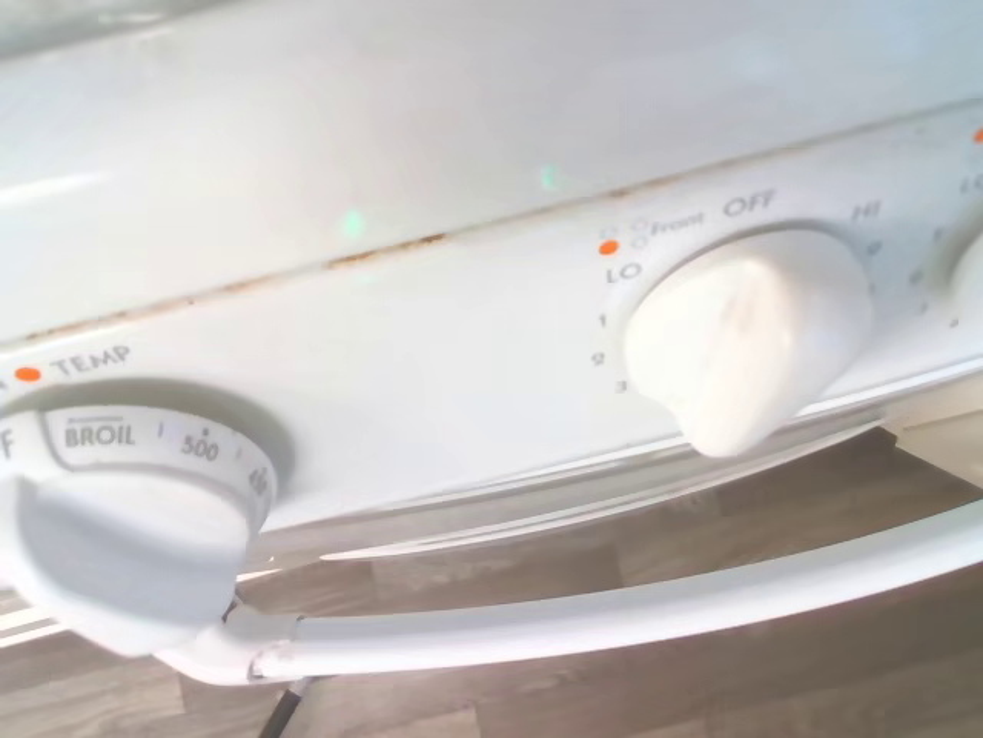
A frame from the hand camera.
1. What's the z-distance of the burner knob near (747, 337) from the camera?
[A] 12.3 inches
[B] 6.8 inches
[B]
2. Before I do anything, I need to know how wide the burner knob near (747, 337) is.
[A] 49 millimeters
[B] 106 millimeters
[A]
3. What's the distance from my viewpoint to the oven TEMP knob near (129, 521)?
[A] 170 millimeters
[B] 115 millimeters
[A]
